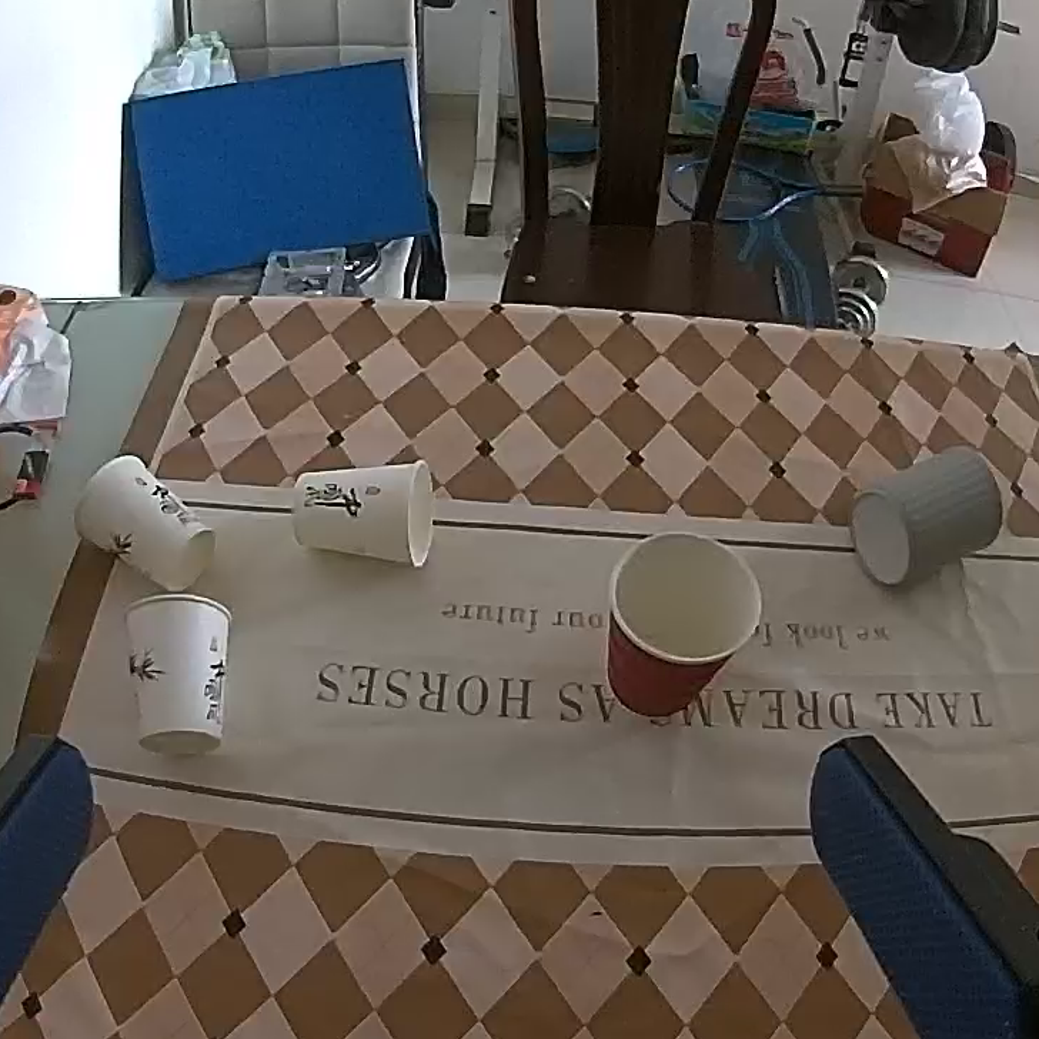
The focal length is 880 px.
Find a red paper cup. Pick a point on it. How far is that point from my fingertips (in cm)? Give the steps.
Where the fingertips would meet: at (443, 714), depth ≈ 13.1 cm
Red paper cup: at (690, 602), depth ≈ 52.1 cm
Forward = object depth - fingertip depth = 52.1 - 13.1 = 39.0 cm
Right of the fingertips ≈ 15.0 cm
Down from the fingertips ≈ 3.7 cm
Total distance = √(forward² + right² + down²) = √(39.0² + 15.0² + 3.7²) = 41.9 cm
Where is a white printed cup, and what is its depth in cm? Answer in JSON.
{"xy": [126, 513], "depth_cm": 60.1}
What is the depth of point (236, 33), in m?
1.342
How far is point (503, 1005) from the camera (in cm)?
44.7
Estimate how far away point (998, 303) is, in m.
2.008
